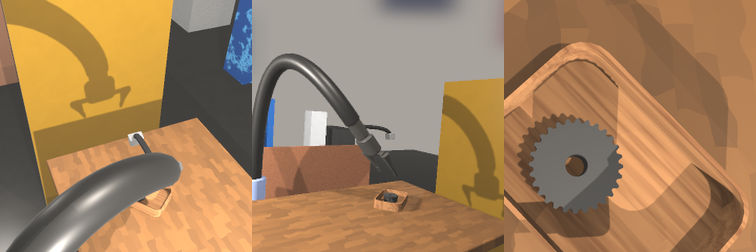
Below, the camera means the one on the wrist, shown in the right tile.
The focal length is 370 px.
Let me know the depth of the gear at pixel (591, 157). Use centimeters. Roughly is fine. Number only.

20

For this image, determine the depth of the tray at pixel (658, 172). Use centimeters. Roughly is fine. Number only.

23

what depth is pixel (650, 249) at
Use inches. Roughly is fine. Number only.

9

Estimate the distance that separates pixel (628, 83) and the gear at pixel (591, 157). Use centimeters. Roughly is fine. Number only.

5

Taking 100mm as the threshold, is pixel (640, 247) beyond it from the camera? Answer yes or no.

Yes

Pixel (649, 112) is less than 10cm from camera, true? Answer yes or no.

No

